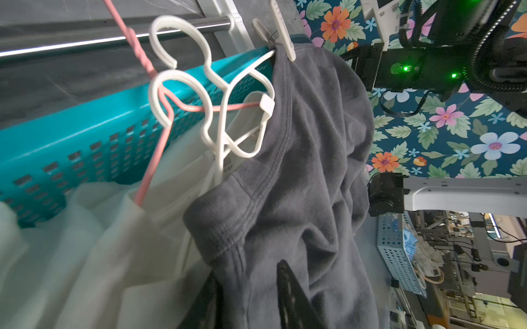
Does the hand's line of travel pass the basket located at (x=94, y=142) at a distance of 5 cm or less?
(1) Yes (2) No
(2)
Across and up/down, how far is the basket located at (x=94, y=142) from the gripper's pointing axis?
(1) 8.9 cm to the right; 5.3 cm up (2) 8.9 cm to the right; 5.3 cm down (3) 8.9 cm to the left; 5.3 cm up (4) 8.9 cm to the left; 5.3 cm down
(3)
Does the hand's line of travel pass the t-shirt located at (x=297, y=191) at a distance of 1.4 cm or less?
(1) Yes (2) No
(2)
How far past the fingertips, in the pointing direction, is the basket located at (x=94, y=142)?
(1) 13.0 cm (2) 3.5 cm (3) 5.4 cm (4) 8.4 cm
(2)
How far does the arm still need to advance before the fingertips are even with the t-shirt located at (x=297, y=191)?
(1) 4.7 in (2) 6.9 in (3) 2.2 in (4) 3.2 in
(3)
